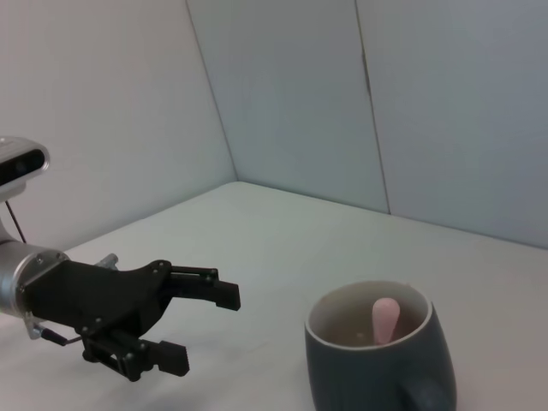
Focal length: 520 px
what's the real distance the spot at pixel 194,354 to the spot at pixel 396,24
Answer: approximately 391 millimeters
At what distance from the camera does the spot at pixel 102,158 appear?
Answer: approximately 866 millimeters
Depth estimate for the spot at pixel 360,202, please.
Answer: approximately 716 millimeters
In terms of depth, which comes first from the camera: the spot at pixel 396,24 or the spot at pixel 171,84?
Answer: the spot at pixel 396,24
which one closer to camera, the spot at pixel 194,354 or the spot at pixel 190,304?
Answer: the spot at pixel 194,354
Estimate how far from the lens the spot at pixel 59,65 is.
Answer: approximately 804 millimeters
